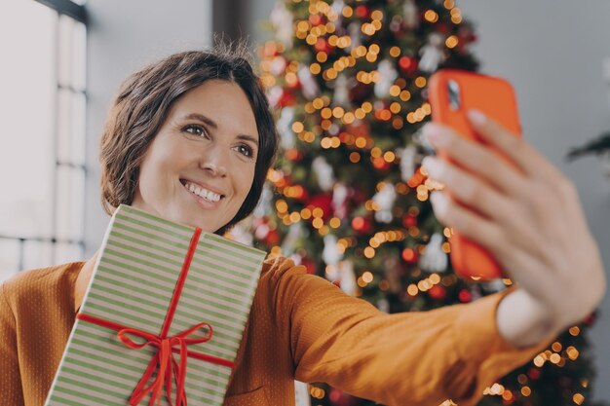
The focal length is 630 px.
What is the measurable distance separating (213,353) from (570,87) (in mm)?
3173

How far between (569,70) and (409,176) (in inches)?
52.7

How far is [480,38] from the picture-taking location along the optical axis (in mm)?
3699

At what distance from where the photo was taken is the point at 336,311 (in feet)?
3.10

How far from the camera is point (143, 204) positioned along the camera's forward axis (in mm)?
1315

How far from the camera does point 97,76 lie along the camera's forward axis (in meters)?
4.14

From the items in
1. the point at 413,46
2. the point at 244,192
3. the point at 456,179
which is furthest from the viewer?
the point at 413,46

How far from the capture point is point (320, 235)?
306cm

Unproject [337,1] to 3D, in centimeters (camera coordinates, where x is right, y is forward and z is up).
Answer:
(16, 314, 100)

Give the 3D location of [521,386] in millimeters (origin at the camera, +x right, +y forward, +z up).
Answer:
(982, 2859, -830)

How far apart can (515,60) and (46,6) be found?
111 inches

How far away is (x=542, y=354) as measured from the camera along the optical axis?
2.86 meters

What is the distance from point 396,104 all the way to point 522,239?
97.9 inches

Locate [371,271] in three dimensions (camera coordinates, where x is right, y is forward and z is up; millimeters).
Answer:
(305, 2881, -311)

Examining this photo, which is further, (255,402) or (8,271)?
(8,271)

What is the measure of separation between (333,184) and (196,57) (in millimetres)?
1746

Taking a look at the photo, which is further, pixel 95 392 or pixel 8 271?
pixel 8 271

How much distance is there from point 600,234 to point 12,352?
3.04m

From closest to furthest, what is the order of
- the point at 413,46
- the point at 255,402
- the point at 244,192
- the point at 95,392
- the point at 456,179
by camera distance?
the point at 456,179, the point at 95,392, the point at 255,402, the point at 244,192, the point at 413,46

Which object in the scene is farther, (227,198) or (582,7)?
(582,7)

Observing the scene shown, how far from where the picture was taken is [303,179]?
3.11 m

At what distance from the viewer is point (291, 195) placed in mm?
3125

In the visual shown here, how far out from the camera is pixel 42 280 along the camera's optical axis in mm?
1213
